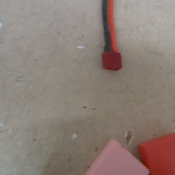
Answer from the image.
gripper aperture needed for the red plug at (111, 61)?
13 millimetres
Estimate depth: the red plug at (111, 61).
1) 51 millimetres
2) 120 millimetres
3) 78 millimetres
2) 120 millimetres
